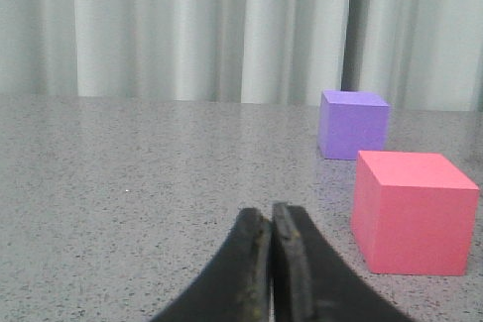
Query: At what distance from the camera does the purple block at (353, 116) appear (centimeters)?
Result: 49 centimeters
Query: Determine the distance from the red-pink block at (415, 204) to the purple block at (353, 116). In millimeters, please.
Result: 205 millimeters
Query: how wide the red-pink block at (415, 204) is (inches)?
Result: 3 inches
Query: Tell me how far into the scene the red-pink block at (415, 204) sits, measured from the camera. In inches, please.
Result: 12 inches
